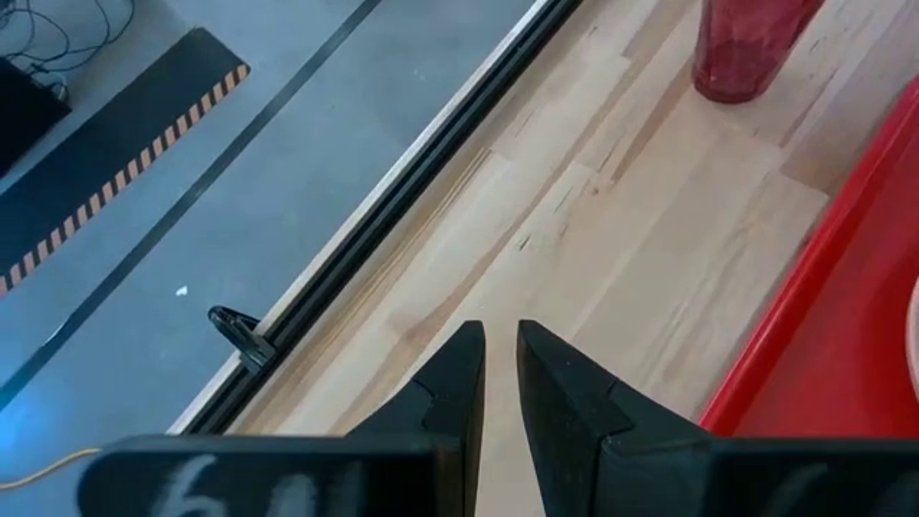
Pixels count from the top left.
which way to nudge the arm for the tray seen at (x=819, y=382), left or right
right
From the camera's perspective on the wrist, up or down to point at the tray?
down
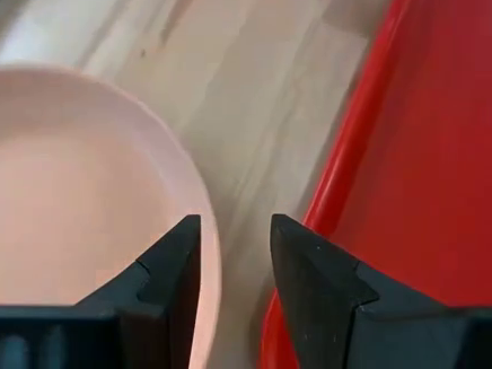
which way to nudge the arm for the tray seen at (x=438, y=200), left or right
right
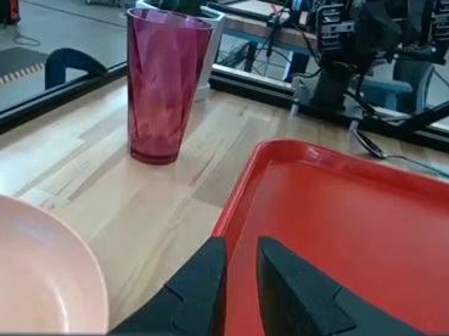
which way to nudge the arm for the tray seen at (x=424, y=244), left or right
right
